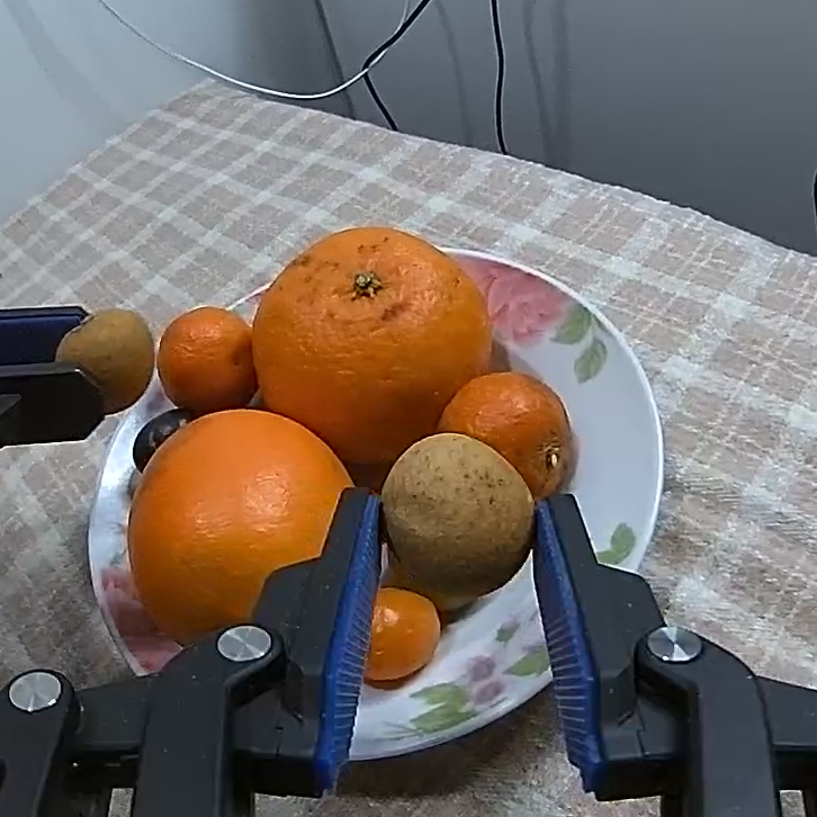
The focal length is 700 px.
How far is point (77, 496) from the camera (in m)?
0.245
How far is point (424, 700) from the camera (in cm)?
15.2
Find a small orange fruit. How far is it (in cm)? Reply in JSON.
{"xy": [515, 415], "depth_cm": 18.3}
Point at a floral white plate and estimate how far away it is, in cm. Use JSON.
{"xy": [485, 670], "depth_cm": 15.5}
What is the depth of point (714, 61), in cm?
38.8
